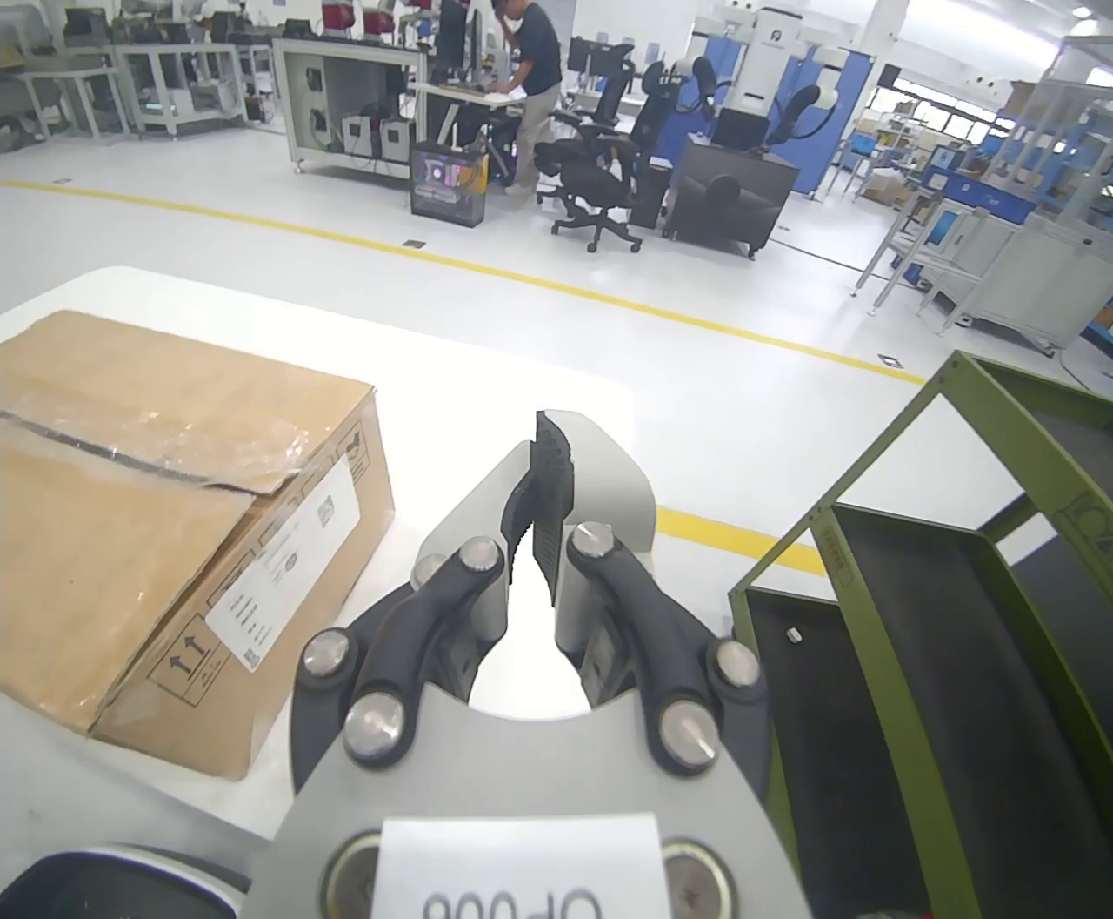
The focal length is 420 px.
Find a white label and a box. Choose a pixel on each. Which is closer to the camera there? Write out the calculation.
White label: at (264, 598), depth ≈ 25.3 cm
Box: at (198, 506), depth ≈ 22.3 cm
Comparison: 22.3 < 25.3
Closer: box
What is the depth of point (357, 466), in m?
0.322
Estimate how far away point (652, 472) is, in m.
1.443
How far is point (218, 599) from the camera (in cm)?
21.5
